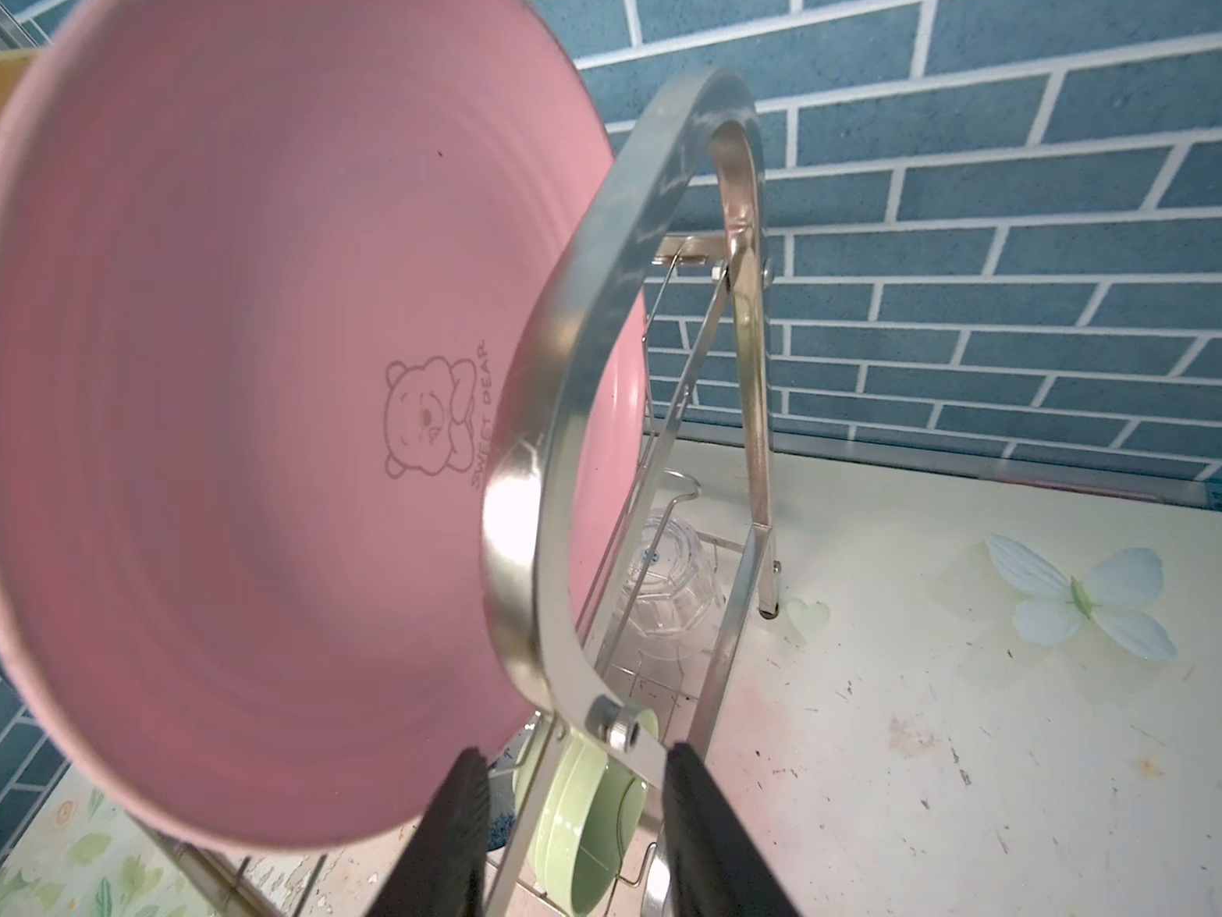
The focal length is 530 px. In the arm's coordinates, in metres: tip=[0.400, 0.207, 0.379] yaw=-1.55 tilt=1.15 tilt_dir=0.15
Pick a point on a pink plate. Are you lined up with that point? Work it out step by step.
Pink plate: pixel (285, 186)
Going straight down, the gripper lands at: (717, 875)
Gap right in the picture ~ -0.036 m
Gap up in the picture ~ 0.088 m
Picture right, in the arm's axes = (cos(yaw), sin(yaw)) = (cos(-1.55), sin(-1.55)) = (0.021, -1.000)
Picture up, in the arm's axes = (-sin(yaw), cos(yaw)) = (1.000, 0.021)
Move = gap right * picture right + gap up * picture up = -0.036 * (0.021, -1.000) + 0.088 * (1.000, 0.021) = (0.087, 0.038) m
Target = tip + move = (0.400, 0.207) + (0.087, 0.038) = (0.487, 0.245) m
Distance to move = sqrt(0.087**2 + 0.038**2) = 0.095 m
Lined up (within 0.02 m)? 0.095 >= 0.02, so no
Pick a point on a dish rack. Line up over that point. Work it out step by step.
Dish rack: pixel (556, 652)
Going straight down, the gripper lands at: (717, 875)
Gap right in the picture ~ 0.000 m
Gap up in the picture ~ 0.018 m
Picture right, in the arm's axes = (cos(yaw), sin(yaw)) = (cos(-1.55), sin(-1.55)) = (0.021, -1.000)
Picture up, in the arm's axes = (-sin(yaw), cos(yaw)) = (1.000, 0.021)
Move = gap right * picture right + gap up * picture up = 0.000 * (0.021, -1.000) + 0.018 * (1.000, 0.021) = (0.018, 0.000) m
Target = tip + move = (0.400, 0.207) + (0.018, 0.000) = (0.418, 0.207) m
Distance to move = sqrt(0.018**2 + 0.000**2) = 0.018 m
Lined up before the move (within 0.02 m)? 0.018 < 0.02, so yes
